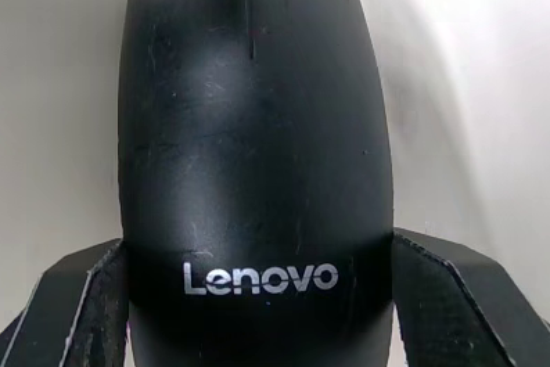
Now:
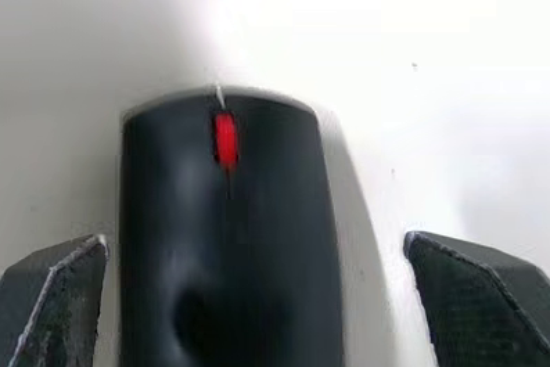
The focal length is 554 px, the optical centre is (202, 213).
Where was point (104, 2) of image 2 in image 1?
out of view
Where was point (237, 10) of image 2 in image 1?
out of view
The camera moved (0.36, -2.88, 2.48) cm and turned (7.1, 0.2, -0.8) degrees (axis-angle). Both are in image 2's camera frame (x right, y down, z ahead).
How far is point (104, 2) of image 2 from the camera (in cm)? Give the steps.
In image 1: out of view, so can't triangulate
Depth by eye ≈ 18.8 cm
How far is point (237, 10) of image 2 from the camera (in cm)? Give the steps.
In image 1: out of view, so can't triangulate
Depth by eye ≈ 18.9 cm
